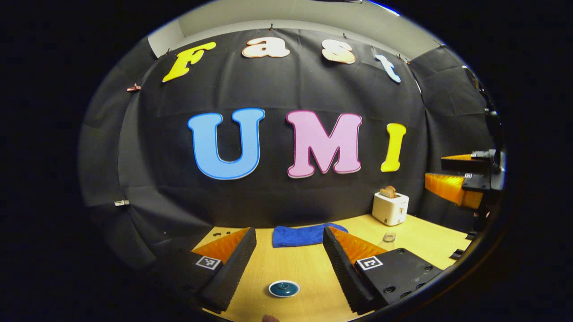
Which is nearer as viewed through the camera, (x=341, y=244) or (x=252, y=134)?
(x=341, y=244)

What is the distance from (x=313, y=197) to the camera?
0.60 metres

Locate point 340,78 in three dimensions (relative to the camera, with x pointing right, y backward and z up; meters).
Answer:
(0.262, -0.538, 0.460)

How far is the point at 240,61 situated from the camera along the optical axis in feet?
1.58

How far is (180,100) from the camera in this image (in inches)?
17.73

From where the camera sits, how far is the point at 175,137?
1.543 feet

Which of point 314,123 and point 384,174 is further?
point 384,174

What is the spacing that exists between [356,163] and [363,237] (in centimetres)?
38.5

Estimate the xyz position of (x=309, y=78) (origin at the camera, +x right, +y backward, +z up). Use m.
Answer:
(0.105, -0.530, 0.431)

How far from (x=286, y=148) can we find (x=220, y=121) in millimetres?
289

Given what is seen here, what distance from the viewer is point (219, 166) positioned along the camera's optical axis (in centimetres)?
51.8

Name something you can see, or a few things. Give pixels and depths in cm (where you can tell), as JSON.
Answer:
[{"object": "white toaster", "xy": [390, 208], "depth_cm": 49.5}, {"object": "folded blue cloth", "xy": [304, 235], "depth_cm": 56.0}, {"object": "teal teacup lid", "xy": [284, 289]}, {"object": "wooden bench", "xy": [313, 268], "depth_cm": 34.4}, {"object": "small clear glass jar", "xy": [389, 237]}]

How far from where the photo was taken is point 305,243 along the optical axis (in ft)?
1.66

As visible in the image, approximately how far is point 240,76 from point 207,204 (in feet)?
2.24

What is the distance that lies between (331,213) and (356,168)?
282mm

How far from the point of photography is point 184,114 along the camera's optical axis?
1.514 ft

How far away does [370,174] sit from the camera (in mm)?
602

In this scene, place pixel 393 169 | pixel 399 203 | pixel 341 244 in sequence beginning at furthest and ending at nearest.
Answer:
1. pixel 393 169
2. pixel 399 203
3. pixel 341 244
